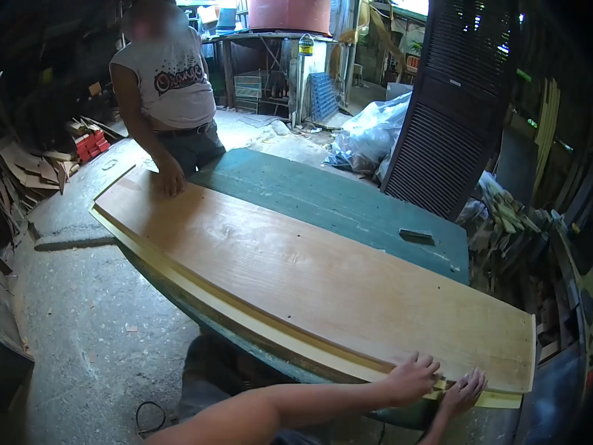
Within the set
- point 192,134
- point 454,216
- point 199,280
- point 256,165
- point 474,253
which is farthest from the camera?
point 474,253

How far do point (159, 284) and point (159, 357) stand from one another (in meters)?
0.738

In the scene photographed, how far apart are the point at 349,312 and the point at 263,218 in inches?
14.91

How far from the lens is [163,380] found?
0.828m

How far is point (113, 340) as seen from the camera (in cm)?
92.4

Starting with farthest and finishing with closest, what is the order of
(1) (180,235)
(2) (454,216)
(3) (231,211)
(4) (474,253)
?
(4) (474,253), (2) (454,216), (3) (231,211), (1) (180,235)

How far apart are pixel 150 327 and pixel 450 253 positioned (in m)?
1.571

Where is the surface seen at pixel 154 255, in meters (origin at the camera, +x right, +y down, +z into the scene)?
(-0.424, 0.094, 0.579)

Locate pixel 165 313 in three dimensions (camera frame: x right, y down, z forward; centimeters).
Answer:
(-77.5, 54.1, 111.9)

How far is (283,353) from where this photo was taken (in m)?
0.459

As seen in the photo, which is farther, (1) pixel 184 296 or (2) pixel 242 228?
(2) pixel 242 228

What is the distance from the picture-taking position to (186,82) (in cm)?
69.4

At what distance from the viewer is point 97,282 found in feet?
3.884

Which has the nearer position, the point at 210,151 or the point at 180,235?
the point at 180,235

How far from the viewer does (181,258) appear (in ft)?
1.892

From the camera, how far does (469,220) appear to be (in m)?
1.385

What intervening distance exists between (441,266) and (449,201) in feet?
2.543

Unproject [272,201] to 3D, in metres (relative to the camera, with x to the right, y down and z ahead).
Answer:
(-0.089, -0.077, 0.834)

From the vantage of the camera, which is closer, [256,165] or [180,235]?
[180,235]

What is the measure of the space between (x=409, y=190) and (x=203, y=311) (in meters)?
1.501

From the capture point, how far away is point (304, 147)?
2664 mm

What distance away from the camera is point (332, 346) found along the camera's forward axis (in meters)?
0.438

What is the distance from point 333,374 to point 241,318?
0.254 meters
